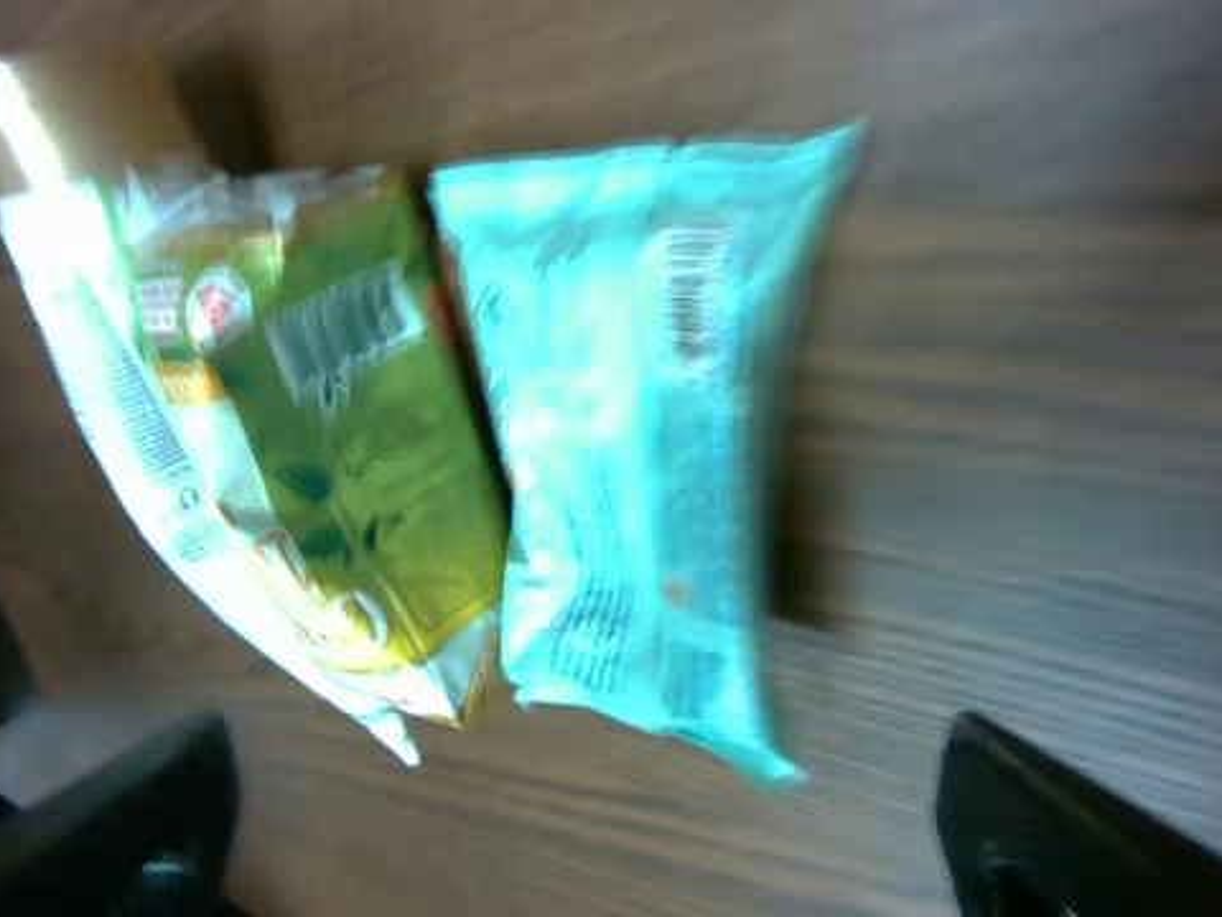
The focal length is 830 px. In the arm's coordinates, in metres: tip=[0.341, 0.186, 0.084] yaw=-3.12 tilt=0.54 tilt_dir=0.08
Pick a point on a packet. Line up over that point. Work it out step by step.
Packet: at (632, 245)
Where the gripper would land: (827, 445)
Gap right in the picture ≈ -0.033 m
Gap up in the picture ≈ 0.042 m
Picture right, in the arm's axes = (cos(yaw), sin(yaw)) = (cos(-3.12), sin(-3.12)) = (-1.000, -0.022)
Picture up, in the arm's axes = (-sin(yaw), cos(yaw)) = (0.022, -1.000)
Move = gap right × picture right + gap up × picture up = -0.033 × (-1.000, -0.022) + 0.042 × (0.022, -1.000) = (0.034, -0.041) m
Goal = tip + move = (0.341, 0.186) + (0.034, -0.041) = (0.375, 0.145) m
Length of the move = √(0.034² + (-0.041)²) = 0.053 m
Lined up to begin with (within 0.02 m)? 0.053 ≥ 0.02, so no
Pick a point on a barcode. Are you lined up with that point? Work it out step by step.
Barcode: at (355, 319)
Where the gripper would land: (827, 445)
Gap right in the picture ≈ -0.101 m
Gap up in the picture ≈ 0.019 m
Picture right, in the arm's axes = (cos(yaw), sin(yaw)) = (cos(-3.12), sin(-3.12)) = (-1.000, -0.022)
Picture up, in the arm's axes = (-sin(yaw), cos(yaw)) = (0.022, -1.000)
Move = gap right × picture right + gap up × picture up = -0.101 × (-1.000, -0.022) + 0.019 × (0.022, -1.000) = (0.101, -0.017) m
Goal = tip + move = (0.341, 0.186) + (0.101, -0.017) = (0.442, 0.169) m
Length of the move = √(0.101² + (-0.017)²) = 0.102 m
Lined up (within 0.02 m)? 0.102 ≥ 0.02, so no
